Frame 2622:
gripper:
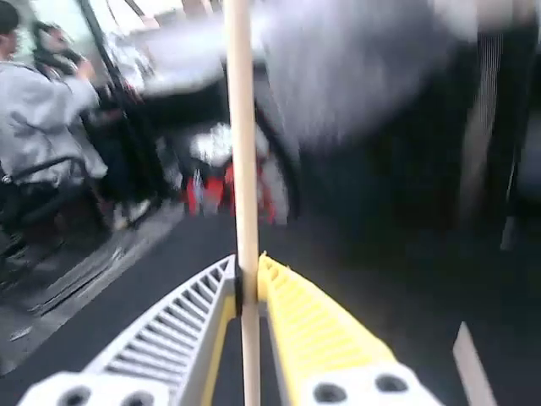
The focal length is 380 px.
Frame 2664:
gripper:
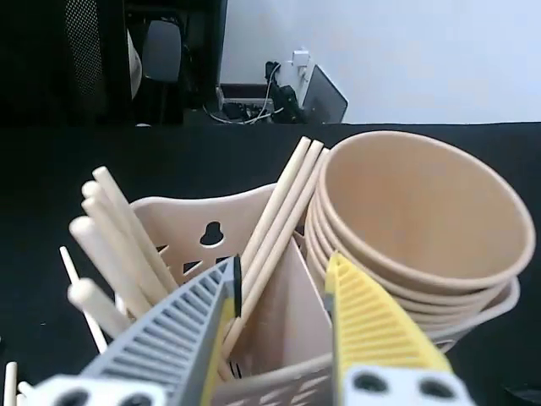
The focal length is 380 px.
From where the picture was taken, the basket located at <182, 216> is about 162 mm away.
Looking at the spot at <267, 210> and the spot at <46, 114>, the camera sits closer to the spot at <267, 210>.
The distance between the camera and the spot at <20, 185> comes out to 352 mm.
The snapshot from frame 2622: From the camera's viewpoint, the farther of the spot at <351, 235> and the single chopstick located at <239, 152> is the spot at <351, 235>.
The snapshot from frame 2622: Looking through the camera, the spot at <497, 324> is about 380 mm away.
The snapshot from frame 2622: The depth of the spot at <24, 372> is 440 mm.
